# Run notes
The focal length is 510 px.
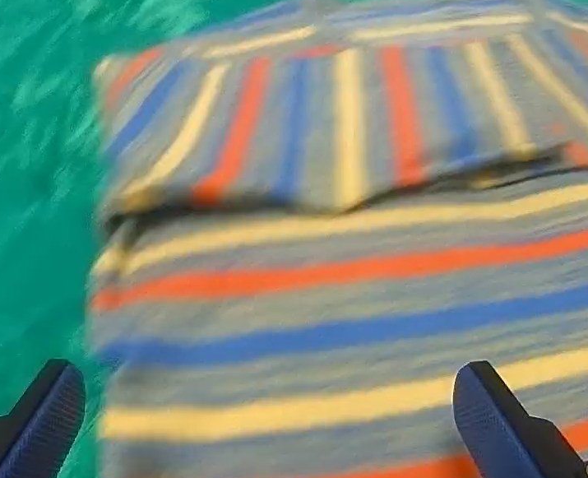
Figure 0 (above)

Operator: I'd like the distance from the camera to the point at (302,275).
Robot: 18.1 centimeters
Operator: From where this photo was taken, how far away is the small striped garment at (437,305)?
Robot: 16.7 centimeters
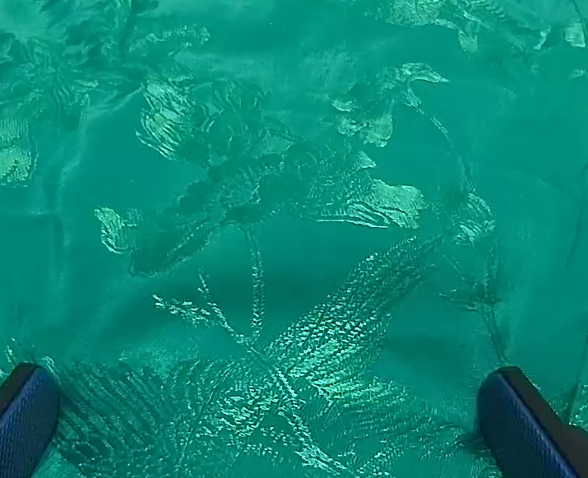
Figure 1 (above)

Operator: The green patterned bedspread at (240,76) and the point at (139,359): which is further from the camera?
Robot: The green patterned bedspread at (240,76)
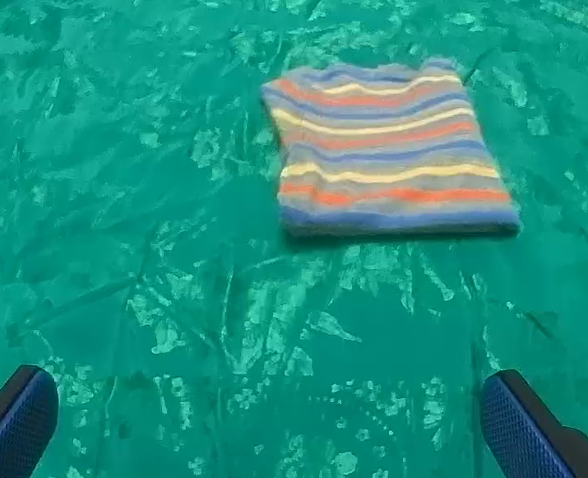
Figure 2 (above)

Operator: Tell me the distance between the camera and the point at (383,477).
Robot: 26.3 centimeters
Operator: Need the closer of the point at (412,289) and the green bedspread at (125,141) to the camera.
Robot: The point at (412,289)
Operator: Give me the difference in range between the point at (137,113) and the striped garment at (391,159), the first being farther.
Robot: 10.8 centimeters
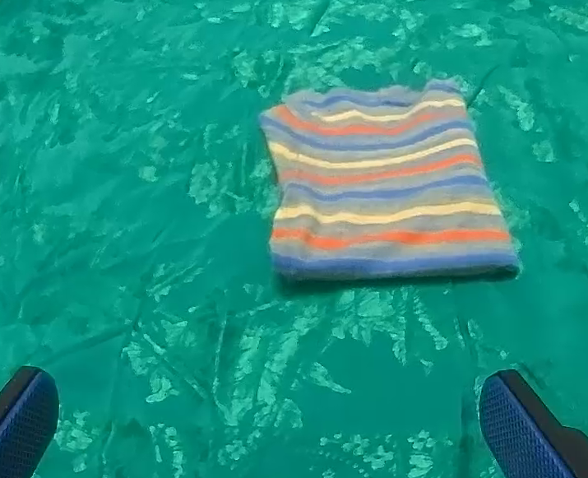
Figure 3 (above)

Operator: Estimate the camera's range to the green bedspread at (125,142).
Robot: 51.8 centimeters
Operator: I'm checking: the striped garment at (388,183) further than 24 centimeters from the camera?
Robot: Yes
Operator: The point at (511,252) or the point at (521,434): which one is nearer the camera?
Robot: The point at (521,434)
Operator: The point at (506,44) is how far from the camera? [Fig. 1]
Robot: 17.4 centimeters
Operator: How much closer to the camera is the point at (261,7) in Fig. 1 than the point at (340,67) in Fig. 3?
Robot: 41.1 centimeters
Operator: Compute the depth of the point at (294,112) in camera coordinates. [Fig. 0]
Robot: 24.4 centimeters
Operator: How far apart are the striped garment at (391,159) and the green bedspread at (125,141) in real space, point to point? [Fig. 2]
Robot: 26.1 centimeters
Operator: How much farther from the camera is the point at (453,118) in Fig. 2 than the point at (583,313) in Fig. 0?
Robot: 27.5 centimeters
